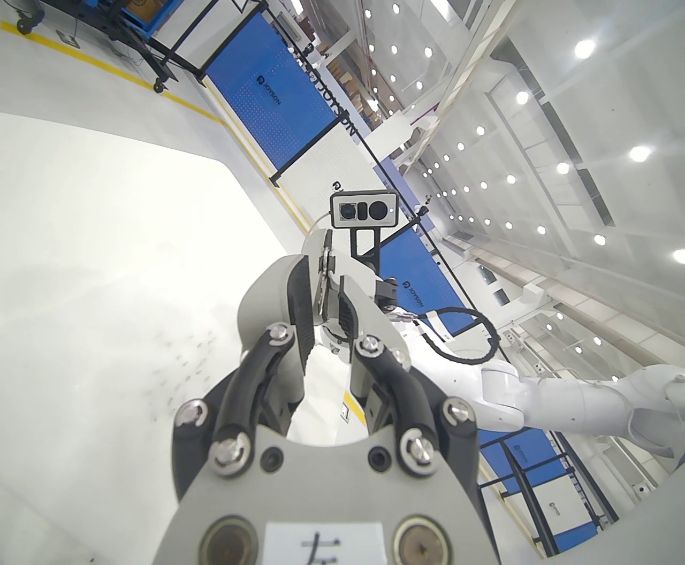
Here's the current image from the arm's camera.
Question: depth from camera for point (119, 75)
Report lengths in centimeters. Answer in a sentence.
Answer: Point (119, 75) appears at a camera distance of 155.9 centimeters.

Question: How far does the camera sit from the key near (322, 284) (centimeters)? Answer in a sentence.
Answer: The range from the camera to the key near (322, 284) is 14.9 centimeters.

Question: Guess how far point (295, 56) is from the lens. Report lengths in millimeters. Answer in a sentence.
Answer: Along the camera's viewing axis, point (295, 56) is 2518 millimeters out.

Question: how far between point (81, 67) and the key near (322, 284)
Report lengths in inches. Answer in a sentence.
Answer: Point (81, 67) and the key near (322, 284) are 87.1 inches apart.

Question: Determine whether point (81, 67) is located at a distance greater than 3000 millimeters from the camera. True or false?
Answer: False.

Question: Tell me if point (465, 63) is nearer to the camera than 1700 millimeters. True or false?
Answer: False.

